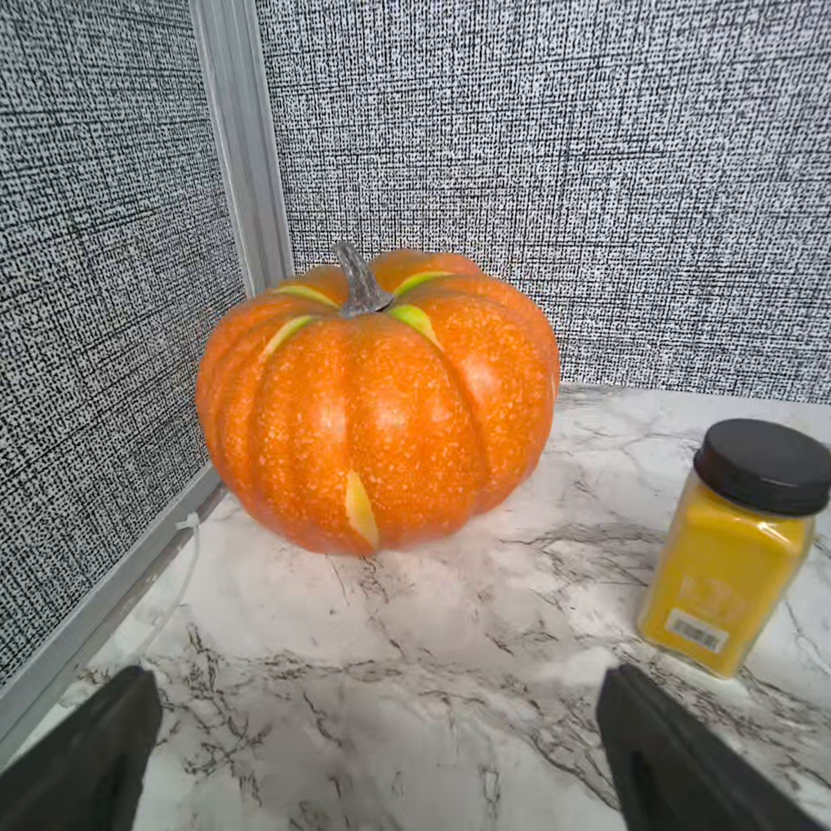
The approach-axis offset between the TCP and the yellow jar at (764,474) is 8.2 cm.
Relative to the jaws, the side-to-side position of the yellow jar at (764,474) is 14.5 cm to the right.
